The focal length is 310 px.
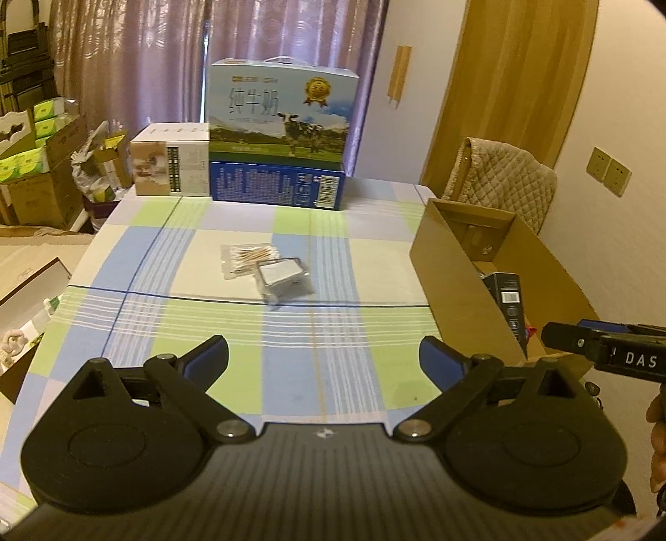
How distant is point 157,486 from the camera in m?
0.039

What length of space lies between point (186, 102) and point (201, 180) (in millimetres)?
1079

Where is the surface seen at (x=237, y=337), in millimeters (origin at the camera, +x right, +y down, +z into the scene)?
(-115, 98, 393)

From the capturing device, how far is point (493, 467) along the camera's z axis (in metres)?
0.043

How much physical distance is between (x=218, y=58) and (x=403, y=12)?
888 millimetres

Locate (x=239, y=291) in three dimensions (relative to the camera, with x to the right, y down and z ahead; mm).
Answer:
(-128, 41, 456)

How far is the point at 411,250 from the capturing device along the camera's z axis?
581 mm

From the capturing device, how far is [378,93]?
1.257m

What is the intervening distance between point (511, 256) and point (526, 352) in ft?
1.011

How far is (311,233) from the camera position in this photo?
1.949 feet

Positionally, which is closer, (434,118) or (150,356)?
(150,356)

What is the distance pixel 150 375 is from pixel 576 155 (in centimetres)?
116.3

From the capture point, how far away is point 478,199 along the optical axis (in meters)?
0.825

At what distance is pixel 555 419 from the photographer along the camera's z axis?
5.1 centimetres

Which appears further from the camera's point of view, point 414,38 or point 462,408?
point 414,38

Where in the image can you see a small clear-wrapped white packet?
[282,277]

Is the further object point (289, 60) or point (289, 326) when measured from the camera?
point (289, 60)

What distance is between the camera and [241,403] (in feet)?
1.057
